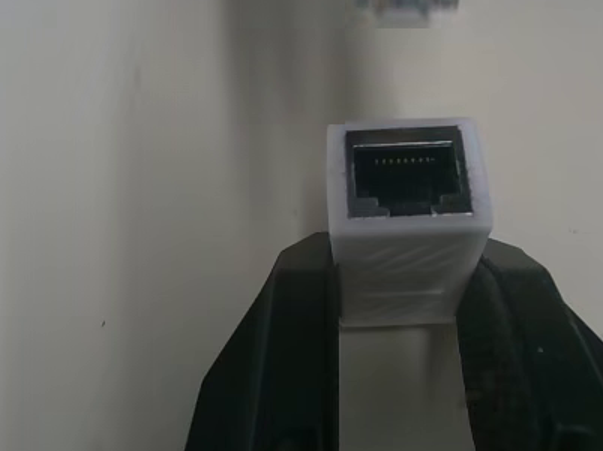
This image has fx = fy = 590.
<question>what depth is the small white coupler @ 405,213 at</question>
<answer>77 mm</answer>
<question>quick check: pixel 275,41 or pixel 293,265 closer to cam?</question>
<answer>Pixel 293,265</answer>
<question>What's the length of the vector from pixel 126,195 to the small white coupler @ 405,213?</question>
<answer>59 mm</answer>
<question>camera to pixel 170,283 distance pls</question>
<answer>108 mm</answer>
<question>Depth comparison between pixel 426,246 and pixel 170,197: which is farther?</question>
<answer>Pixel 170,197</answer>
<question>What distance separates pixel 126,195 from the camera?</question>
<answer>114 mm</answer>
